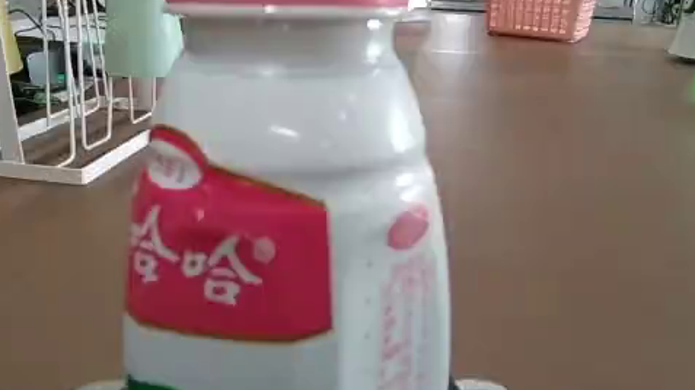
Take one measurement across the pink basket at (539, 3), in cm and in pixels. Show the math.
Actual size ≈ 25.2 cm
Edge pixels: (488, 1), (595, 5)
Size in pixels = √((595 - 488)² + (5 - 1)²) = 107 px
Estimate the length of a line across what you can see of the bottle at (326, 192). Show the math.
Actual size ≈ 4.7 cm
Edge pixels: (136, 192), (436, 192)
Size in pixels = 436 - 136 = 300 px
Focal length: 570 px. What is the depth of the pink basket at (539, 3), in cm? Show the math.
Distance = focal length · actual size / size in pixels = 570 · 25.2 / 107 = 134.2 cm
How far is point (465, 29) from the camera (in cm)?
148.6
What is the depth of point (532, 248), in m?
0.392
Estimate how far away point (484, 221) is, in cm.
42.7
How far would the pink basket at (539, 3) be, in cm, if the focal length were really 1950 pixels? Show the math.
Distance = focal length · actual size / size in pixels = 1950 · 25.2 / 107 = 459.3 cm
